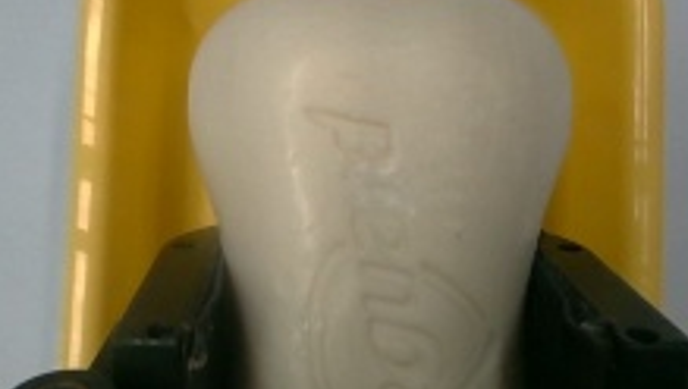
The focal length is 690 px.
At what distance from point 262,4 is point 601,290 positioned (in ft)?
0.165

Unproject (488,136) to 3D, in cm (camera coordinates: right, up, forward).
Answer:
(1.4, 0.6, 7.0)

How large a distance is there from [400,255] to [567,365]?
24 mm

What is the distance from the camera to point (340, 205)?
0.225ft

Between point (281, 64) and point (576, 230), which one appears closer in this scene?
point (281, 64)

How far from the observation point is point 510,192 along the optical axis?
0.239 ft

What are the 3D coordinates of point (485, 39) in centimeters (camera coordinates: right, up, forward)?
(1.5, 1.6, 7.4)

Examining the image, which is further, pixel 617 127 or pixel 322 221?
pixel 617 127

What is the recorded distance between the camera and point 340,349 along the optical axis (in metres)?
0.069

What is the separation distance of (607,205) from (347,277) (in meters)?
0.063

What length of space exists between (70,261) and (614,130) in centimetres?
9.0

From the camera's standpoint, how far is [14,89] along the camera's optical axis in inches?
5.56

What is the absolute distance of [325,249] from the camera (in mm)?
69

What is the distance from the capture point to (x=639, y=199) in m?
0.110

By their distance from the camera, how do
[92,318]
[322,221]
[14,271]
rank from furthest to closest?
[14,271] → [92,318] → [322,221]

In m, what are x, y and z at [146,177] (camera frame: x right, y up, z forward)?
(-0.035, 0.003, 0.119)

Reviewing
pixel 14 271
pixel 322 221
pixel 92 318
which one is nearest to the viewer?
pixel 322 221

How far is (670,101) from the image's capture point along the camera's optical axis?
0.152 metres

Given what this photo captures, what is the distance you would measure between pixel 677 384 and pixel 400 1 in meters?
0.049

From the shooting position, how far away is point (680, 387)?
0.069m

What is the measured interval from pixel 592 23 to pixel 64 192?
4.14 inches

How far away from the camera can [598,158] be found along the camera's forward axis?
4.60 inches

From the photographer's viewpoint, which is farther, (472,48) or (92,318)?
(92,318)
